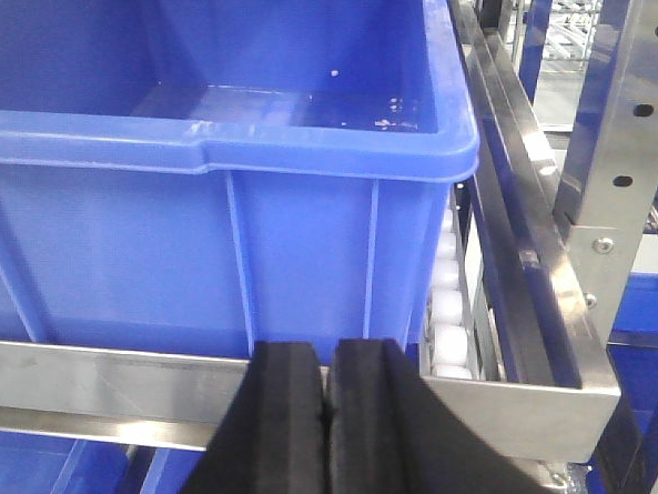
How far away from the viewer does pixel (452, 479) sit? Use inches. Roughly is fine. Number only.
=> 3
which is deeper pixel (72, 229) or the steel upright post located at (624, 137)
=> steel upright post located at (624, 137)
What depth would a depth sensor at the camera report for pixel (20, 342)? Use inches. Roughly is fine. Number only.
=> 14
